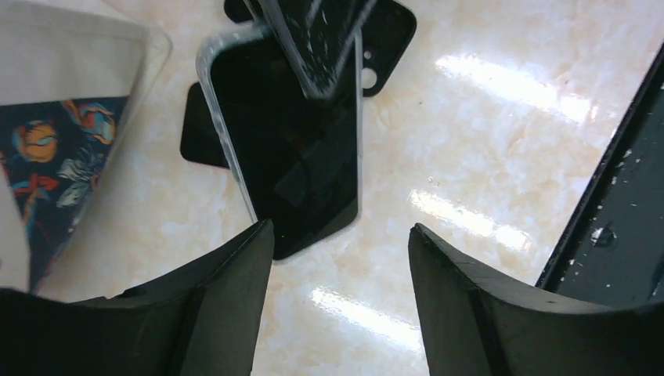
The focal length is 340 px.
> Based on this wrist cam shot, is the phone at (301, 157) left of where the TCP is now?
Yep.
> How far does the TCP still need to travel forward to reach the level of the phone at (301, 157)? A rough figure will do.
About 5 centimeters.
